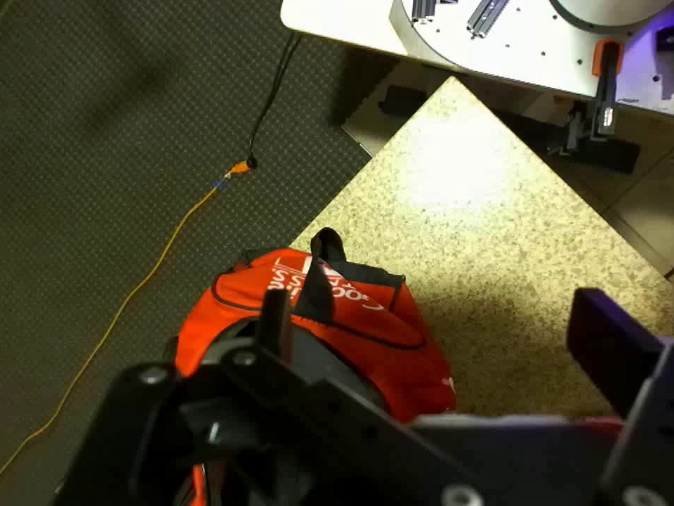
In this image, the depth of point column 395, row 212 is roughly 26.2 in.
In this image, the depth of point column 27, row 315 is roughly 73.0 in.
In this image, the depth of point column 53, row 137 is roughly 69.5 in.
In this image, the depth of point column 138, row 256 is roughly 68.9 in.
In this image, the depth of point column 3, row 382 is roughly 74.8 in.
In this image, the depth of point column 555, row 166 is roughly 55.8 in.
